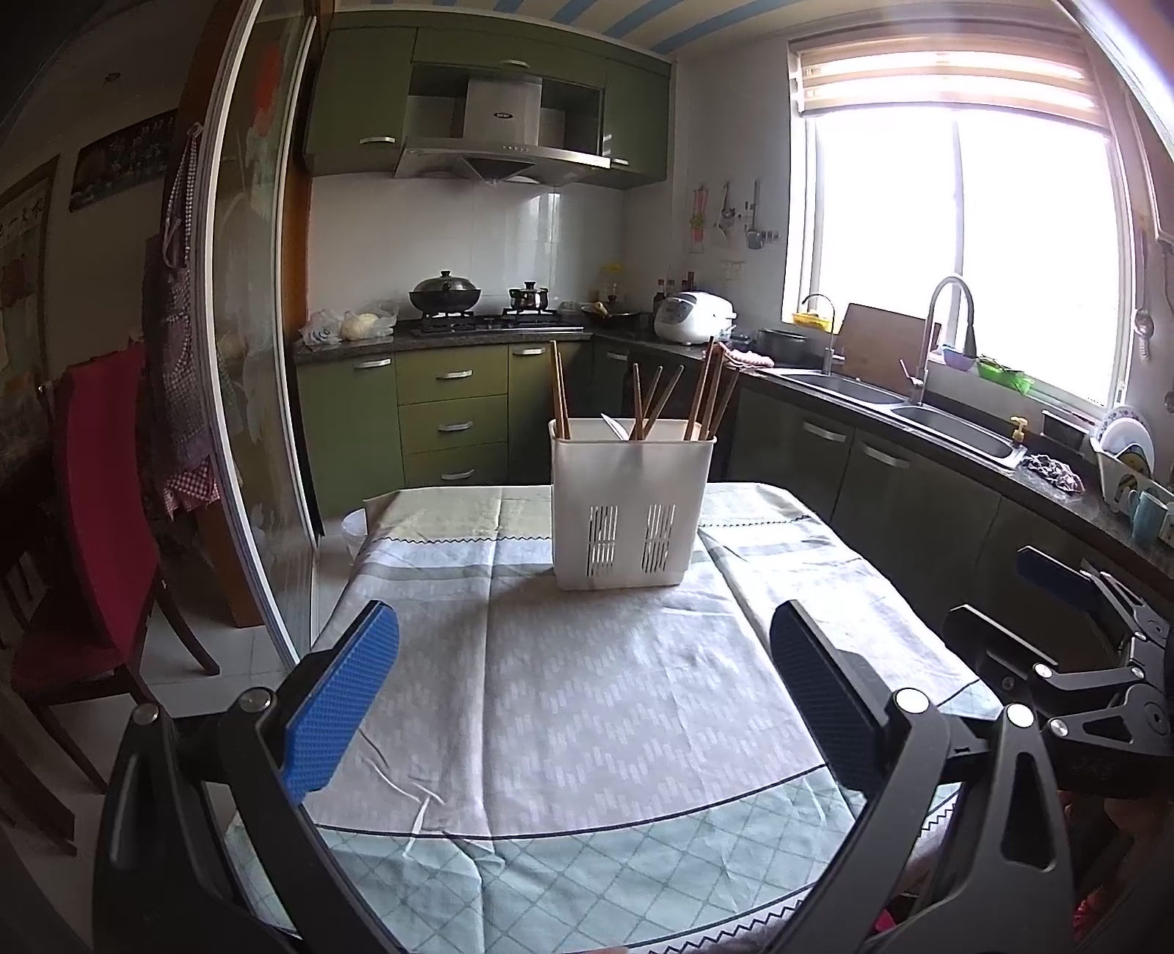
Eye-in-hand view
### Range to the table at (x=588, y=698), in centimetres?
31.4

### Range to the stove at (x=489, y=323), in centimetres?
189.7

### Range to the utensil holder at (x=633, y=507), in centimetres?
40.0

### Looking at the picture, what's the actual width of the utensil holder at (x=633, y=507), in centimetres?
13.9

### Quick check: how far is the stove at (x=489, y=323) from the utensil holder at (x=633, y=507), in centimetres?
172.6

